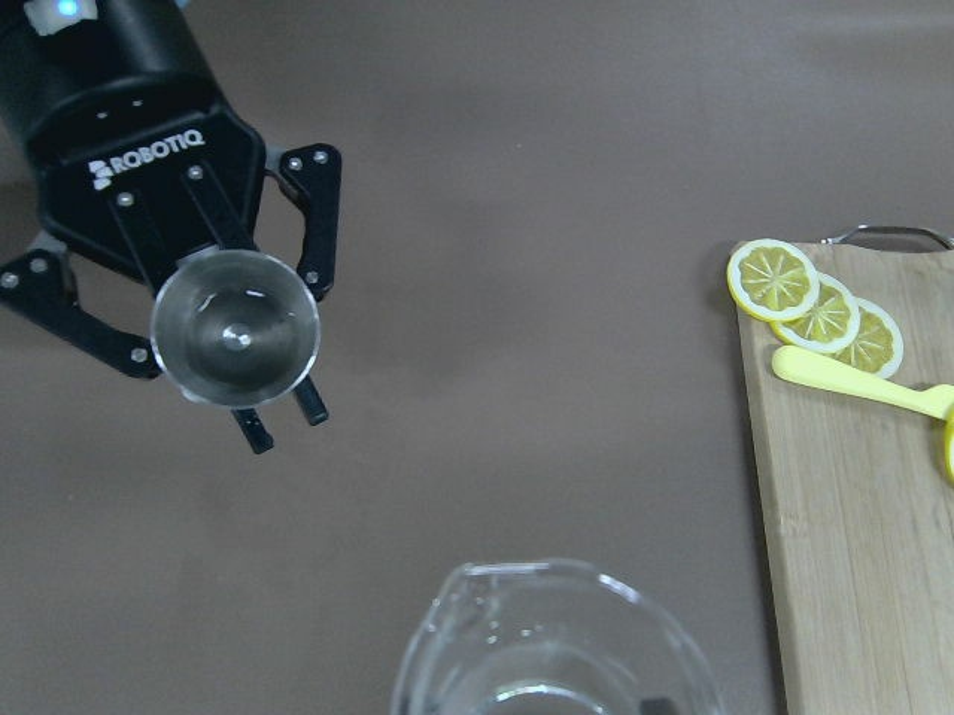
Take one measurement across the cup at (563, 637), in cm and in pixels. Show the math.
Physical size ≈ 15.7 cm
Opposite edges: (412, 637), (689, 637)
Size in the image = 689 - 412 = 277 px
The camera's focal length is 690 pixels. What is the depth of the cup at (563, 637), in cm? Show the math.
Distance from the camera = focal length × physical size / size in the image = 690 × 15.7 / 277 = 39.1 cm
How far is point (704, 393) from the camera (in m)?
0.438
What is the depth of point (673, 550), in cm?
40.6
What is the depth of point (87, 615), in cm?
36.7
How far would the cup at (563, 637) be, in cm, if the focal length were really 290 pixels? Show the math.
Distance from the camera = focal length × physical size / size in the image = 290 × 15.7 / 277 = 16.4 cm
